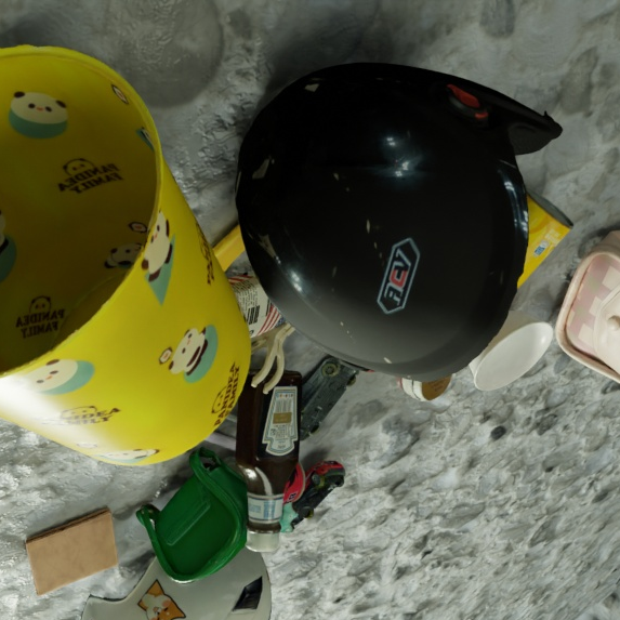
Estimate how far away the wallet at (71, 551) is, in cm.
114.3
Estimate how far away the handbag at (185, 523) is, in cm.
113.2
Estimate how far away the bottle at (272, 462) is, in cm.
107.3
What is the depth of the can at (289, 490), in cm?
119.6
